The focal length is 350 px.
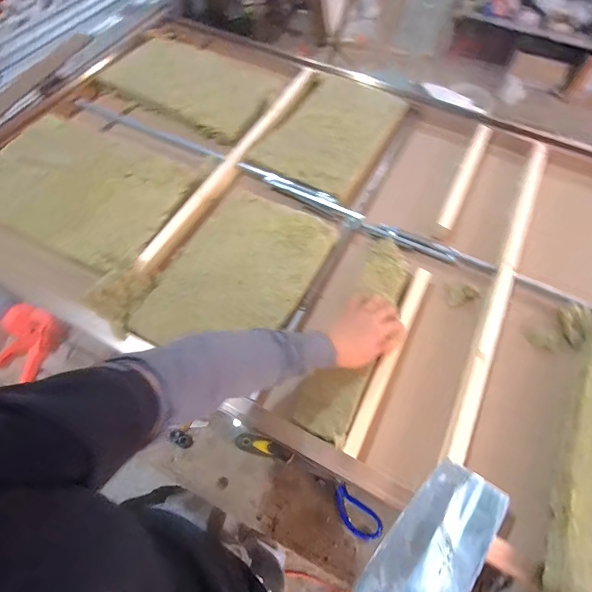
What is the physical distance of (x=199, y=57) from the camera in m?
0.988

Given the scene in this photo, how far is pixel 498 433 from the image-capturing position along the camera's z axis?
0.630 meters

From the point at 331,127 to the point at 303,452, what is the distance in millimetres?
779

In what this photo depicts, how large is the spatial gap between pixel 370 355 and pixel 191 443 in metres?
0.384

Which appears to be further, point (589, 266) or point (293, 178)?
point (589, 266)

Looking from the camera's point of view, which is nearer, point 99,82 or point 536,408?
point 536,408

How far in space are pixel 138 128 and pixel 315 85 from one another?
1.727 feet

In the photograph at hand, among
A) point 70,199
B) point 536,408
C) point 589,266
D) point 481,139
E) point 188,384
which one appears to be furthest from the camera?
point 589,266

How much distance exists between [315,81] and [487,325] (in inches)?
33.81

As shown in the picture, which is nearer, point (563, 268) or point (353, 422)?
point (353, 422)

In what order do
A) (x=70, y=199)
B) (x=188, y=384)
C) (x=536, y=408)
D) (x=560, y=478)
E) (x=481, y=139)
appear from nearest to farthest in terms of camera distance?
(x=188, y=384)
(x=560, y=478)
(x=536, y=408)
(x=70, y=199)
(x=481, y=139)

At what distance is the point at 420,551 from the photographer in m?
0.426

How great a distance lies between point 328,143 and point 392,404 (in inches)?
24.90

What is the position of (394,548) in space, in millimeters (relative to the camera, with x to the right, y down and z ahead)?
(122, 312, 437)

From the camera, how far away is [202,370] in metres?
0.391

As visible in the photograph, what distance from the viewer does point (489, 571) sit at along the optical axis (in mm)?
606

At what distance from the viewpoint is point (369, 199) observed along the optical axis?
33.50 inches

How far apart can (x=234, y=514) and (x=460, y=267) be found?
0.658 metres

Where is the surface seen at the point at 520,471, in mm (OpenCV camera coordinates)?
(375, 294, 592)

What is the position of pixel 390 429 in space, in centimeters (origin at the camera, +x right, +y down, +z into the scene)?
(16.5, 23.3, 62.2)

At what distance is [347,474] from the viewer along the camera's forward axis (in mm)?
594

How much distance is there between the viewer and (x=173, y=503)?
61.7 cm

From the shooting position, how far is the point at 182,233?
0.782 m
